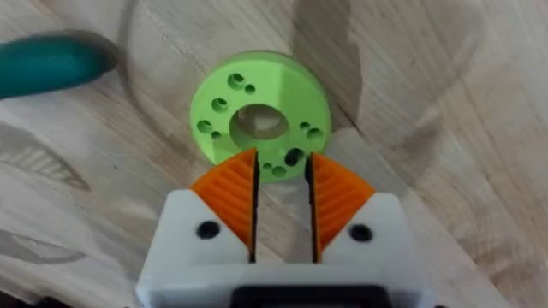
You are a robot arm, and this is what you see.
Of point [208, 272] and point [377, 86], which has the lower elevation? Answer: It's point [377, 86].
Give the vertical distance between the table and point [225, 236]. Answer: Its height is 5.0 in.
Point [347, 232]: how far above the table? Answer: It's 4.8 in up.
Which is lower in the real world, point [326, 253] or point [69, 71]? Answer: It's point [69, 71].
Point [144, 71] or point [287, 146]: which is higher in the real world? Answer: It's point [287, 146].
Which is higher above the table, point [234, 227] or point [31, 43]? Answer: It's point [234, 227].
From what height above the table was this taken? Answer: It's 7.3 in up.
